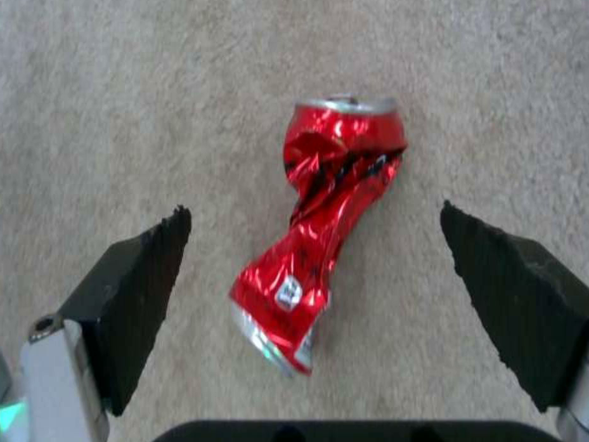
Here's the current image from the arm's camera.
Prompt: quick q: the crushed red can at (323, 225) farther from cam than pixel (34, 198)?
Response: No.

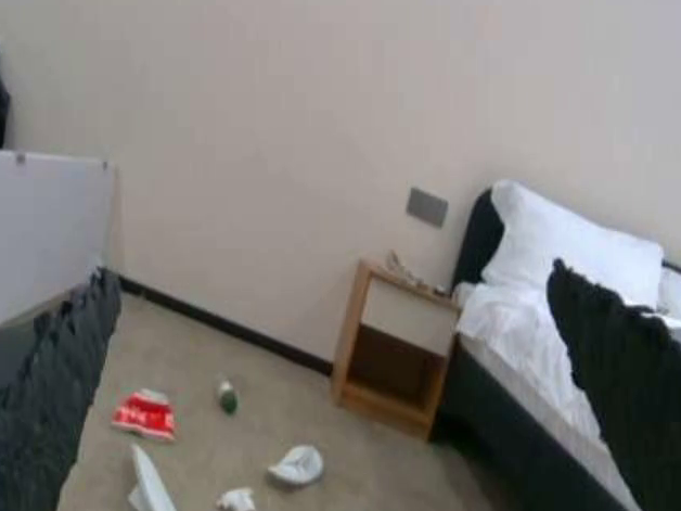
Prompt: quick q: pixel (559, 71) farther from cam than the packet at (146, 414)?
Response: Yes.

